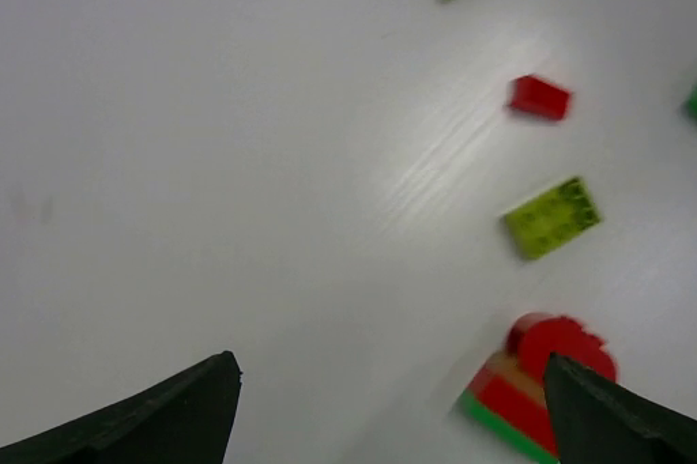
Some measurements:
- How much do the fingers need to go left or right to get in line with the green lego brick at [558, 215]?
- Right by 9.2 cm
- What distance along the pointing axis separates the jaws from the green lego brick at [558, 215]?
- Around 15.4 cm
